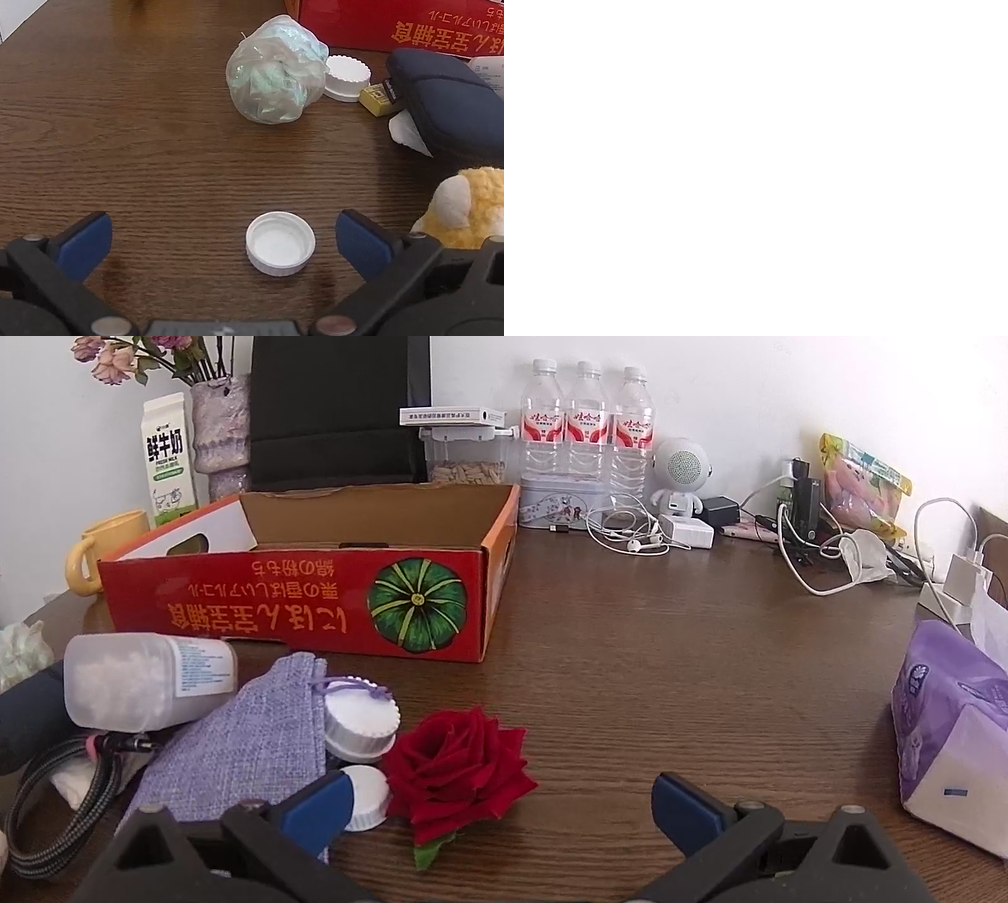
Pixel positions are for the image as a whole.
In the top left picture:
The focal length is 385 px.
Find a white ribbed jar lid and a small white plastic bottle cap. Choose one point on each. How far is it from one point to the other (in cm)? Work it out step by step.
White ribbed jar lid: pixel (348, 79), depth ≈ 25.5 cm
Small white plastic bottle cap: pixel (281, 243), depth ≈ 15.9 cm
Difference across the image ≈ 10.2 cm
Depth difference = 25.5 − 15.9 = 9.6 cm
Straight-line distance = √(difference across the image² + depth difference²) = √(10.2² + 9.6²) = 14.0 cm
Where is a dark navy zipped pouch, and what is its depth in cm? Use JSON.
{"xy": [463, 111], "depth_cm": 17.3}
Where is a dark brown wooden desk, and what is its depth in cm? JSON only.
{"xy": [73, 111], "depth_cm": 24.1}
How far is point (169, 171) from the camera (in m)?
0.203
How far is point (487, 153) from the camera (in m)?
0.150
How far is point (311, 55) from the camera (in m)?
0.204
